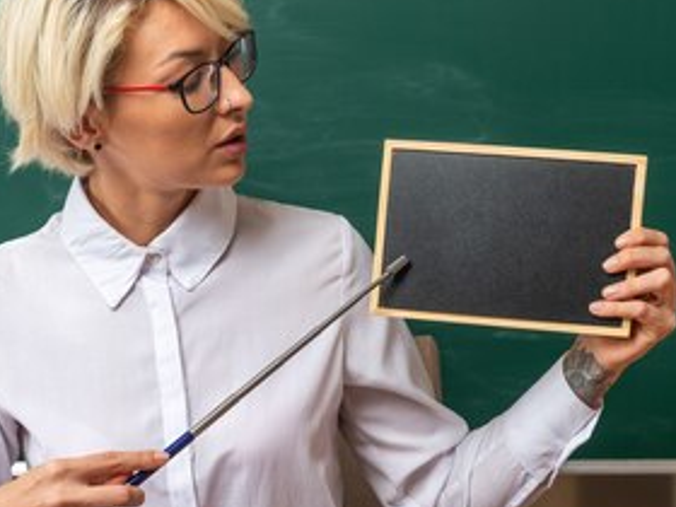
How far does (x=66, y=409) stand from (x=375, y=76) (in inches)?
30.5

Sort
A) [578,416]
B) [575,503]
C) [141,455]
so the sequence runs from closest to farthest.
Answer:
1. [141,455]
2. [578,416]
3. [575,503]

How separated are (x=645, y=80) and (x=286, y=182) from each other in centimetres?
52

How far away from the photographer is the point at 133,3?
187 cm

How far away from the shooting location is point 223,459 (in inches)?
73.5

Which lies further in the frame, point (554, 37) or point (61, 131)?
point (554, 37)

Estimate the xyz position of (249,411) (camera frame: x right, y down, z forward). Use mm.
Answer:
(-97, 174, 1879)

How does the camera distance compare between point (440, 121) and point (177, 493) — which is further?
point (440, 121)

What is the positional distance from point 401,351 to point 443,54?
62 cm

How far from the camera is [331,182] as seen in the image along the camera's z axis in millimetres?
2441

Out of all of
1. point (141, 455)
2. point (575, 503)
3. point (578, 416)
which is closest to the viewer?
point (141, 455)

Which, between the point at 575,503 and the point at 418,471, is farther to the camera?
the point at 575,503

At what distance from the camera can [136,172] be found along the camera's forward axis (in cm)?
191

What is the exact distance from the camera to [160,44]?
1.87 m

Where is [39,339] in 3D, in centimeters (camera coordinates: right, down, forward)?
(-34, 10, 192)

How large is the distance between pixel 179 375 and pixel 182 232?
0.53 feet

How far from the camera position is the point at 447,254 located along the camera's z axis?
5.40 ft

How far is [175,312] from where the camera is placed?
191 cm

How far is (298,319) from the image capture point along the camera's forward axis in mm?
1945

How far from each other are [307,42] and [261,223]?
0.51 metres

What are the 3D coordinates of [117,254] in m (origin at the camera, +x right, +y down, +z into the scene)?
(-0.25, 0.00, 1.92)

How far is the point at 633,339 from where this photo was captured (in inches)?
65.9

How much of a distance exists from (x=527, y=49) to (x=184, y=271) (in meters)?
0.74
